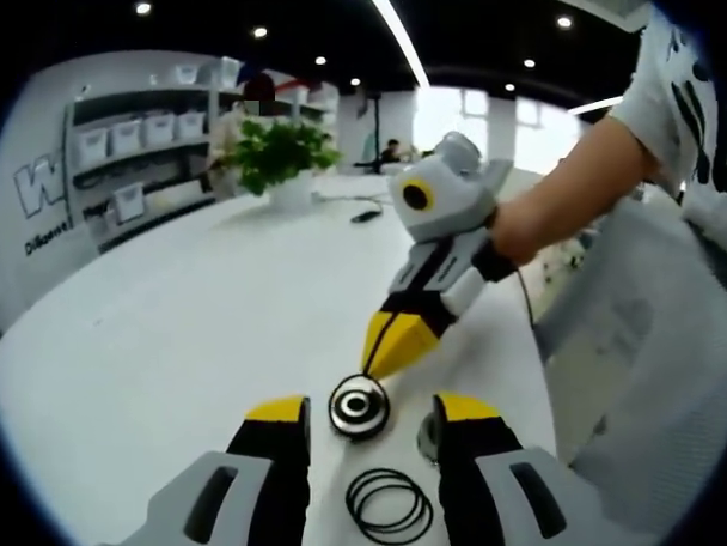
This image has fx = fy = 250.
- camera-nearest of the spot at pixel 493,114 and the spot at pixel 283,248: The spot at pixel 283,248
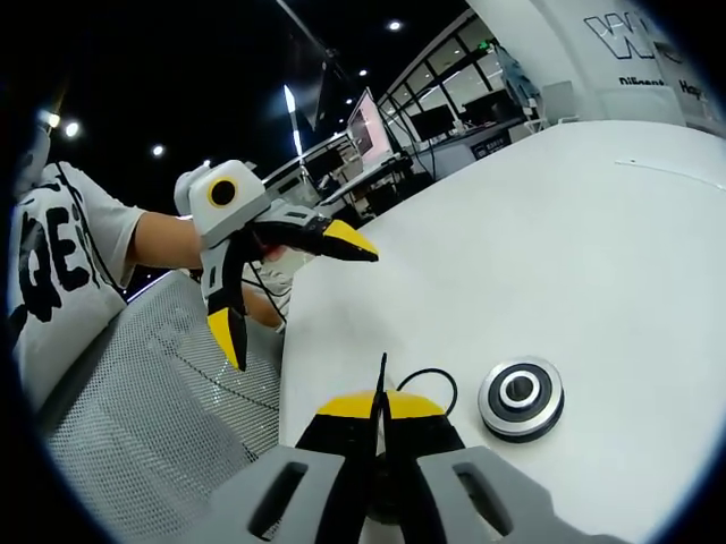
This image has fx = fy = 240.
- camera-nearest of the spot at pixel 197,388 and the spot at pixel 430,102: The spot at pixel 197,388
